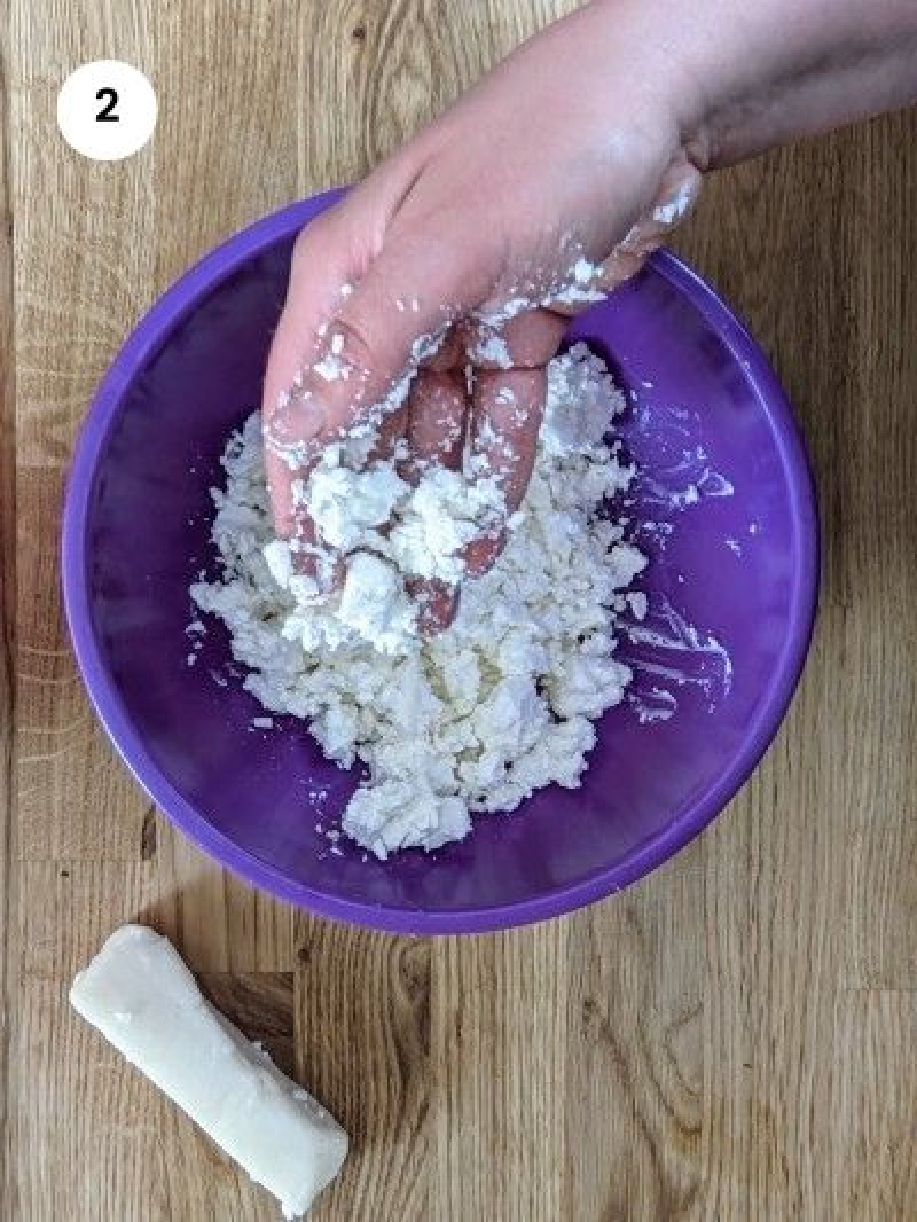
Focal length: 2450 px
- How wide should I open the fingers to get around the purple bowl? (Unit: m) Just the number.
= 0.228
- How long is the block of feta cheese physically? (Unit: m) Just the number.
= 0.103
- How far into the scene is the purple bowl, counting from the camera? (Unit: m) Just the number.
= 0.775
